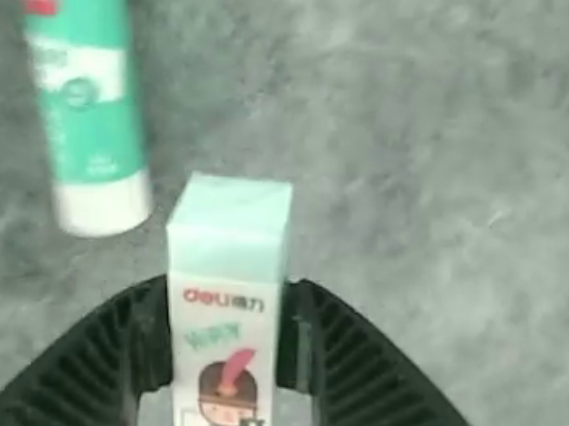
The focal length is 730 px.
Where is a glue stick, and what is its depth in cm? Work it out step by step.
Location: (75, 86)
Endpoints: (26, 34), (129, 20)
Apparent size = √((129 − 26)² + (34 − 20)²) = 104 px
Physical size ≈ 2.0 cm
Distance = focal length × physical size ÷ apparent size = 730 × 2.0 ÷ 104 = 14.0 cm
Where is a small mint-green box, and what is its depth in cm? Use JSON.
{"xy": [226, 402], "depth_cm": 13.1}
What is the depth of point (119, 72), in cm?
15.0
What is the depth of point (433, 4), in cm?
15.7
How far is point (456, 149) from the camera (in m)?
0.171
